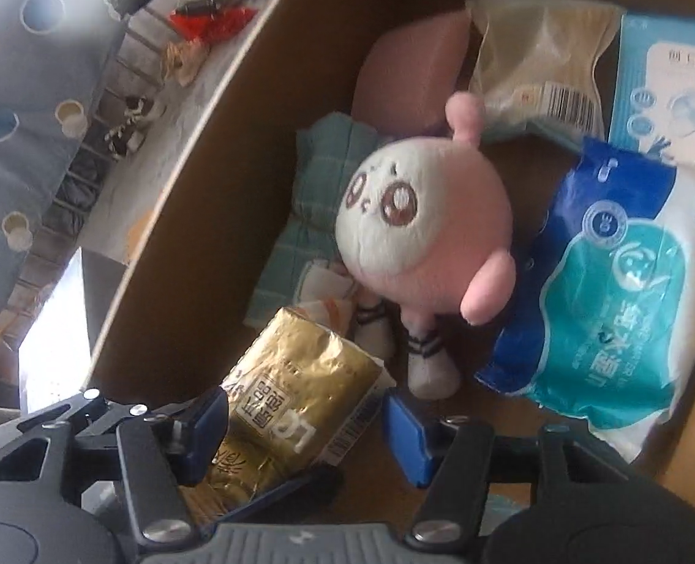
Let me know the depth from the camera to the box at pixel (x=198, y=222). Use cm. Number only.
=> 27.9
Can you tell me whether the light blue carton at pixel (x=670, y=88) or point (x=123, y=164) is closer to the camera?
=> light blue carton at pixel (x=670, y=88)
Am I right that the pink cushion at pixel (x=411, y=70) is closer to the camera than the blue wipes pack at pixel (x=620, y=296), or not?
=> nope
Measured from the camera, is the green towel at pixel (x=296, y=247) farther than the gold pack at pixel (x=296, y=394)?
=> yep
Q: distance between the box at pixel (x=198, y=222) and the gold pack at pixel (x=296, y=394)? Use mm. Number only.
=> 186
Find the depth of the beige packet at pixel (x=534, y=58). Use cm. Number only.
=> 25.1
